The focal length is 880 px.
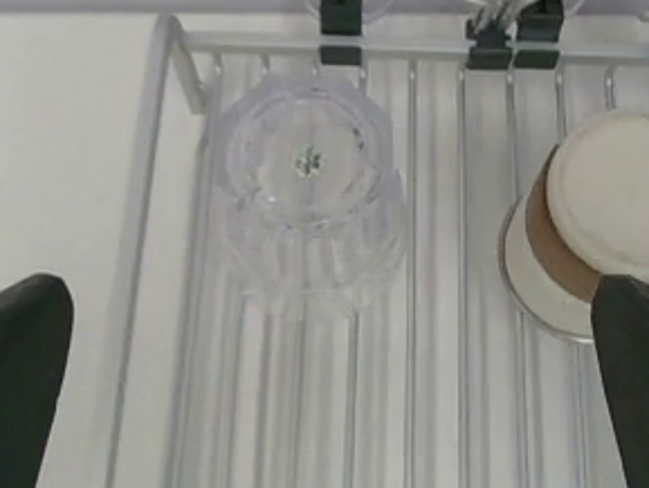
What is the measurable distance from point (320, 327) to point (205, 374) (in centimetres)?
5.8

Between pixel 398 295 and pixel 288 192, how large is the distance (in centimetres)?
13.2

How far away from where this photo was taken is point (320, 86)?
1.057 ft

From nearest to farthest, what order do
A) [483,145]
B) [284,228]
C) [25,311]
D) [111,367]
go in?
[25,311], [284,228], [111,367], [483,145]

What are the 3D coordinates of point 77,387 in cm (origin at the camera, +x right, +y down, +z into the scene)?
(-11.6, 6.7, 42.3)

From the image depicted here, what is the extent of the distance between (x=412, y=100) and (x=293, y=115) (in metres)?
0.15

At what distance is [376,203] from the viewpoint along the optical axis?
1.037 ft

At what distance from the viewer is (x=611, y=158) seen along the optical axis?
0.31 metres

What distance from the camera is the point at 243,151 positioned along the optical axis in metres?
0.32

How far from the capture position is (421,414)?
411 mm

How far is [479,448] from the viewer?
404mm

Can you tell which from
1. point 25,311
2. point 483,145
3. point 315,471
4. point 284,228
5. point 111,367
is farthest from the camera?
point 483,145

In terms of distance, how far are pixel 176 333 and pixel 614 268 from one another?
0.708ft

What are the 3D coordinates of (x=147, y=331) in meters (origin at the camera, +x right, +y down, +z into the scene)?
(-0.085, 0.041, 0.429)

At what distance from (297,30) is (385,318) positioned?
0.17 metres

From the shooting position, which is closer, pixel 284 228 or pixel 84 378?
pixel 284 228

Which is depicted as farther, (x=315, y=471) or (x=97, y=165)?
(x=97, y=165)

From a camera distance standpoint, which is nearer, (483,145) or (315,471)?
(315,471)

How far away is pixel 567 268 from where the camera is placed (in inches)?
12.54

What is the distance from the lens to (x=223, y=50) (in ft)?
1.33

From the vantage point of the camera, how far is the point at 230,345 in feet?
1.39

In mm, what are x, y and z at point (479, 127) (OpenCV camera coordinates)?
(81, -61, 453)

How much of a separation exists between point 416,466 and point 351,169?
156 mm
